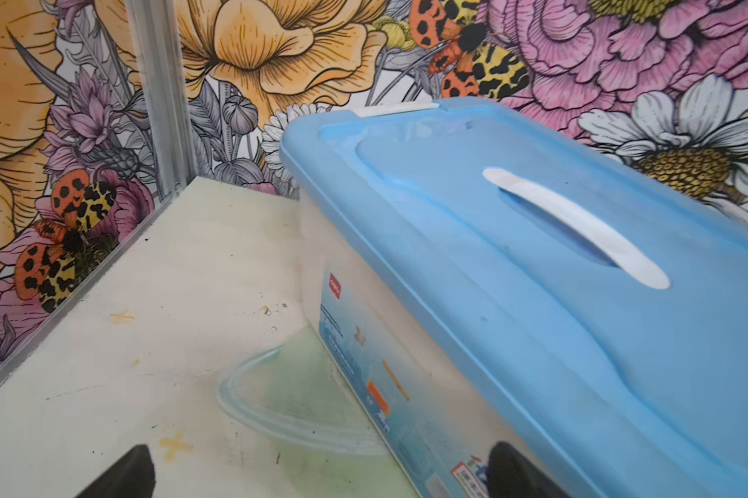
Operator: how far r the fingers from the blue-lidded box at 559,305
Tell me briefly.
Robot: The Euclidean distance from the gripper fingertips to the blue-lidded box at 559,305 is 12.5 cm.
